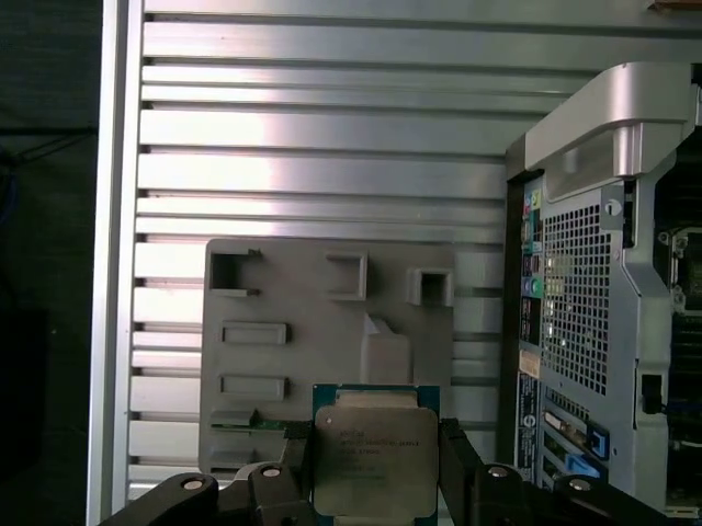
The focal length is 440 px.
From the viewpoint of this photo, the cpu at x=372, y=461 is 149mm away.
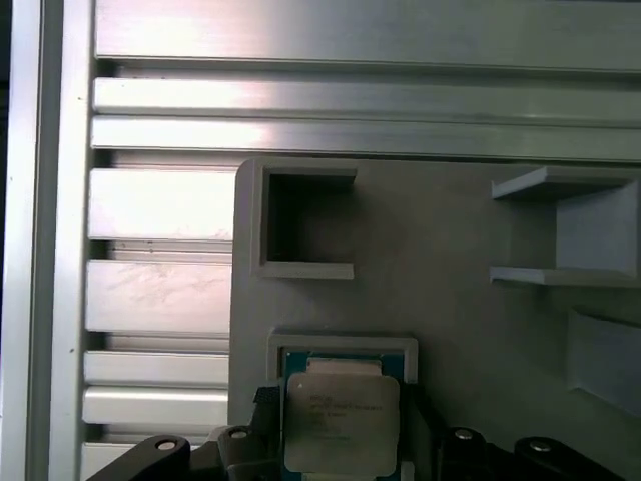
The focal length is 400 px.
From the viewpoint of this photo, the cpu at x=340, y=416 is 145mm away.
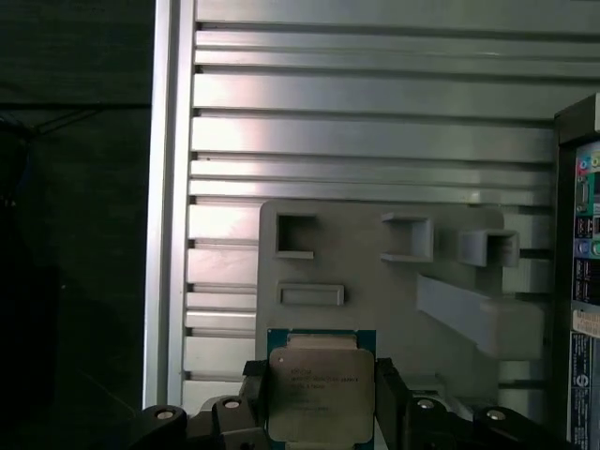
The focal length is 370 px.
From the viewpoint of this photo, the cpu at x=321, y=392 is 150mm away.
